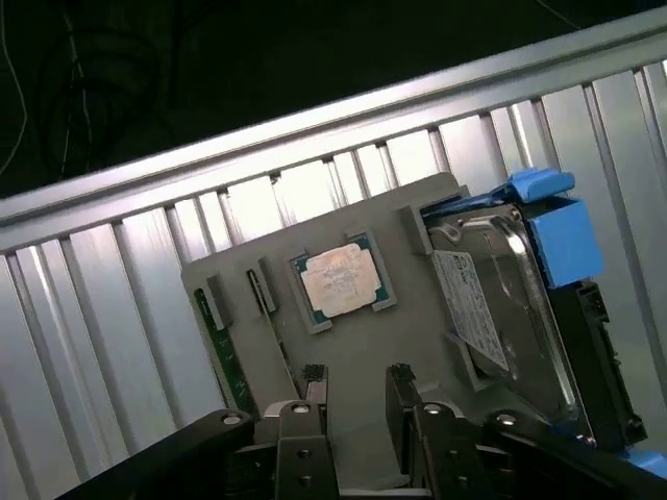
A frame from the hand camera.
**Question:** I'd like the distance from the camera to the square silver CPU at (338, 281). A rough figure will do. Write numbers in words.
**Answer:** twenty-eight centimetres

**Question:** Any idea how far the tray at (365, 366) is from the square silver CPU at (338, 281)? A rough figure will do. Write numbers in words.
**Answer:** seven centimetres

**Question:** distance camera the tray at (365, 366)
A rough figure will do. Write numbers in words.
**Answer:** twenty-nine centimetres

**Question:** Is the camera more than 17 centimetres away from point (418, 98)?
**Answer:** yes

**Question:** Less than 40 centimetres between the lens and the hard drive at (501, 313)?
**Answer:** yes

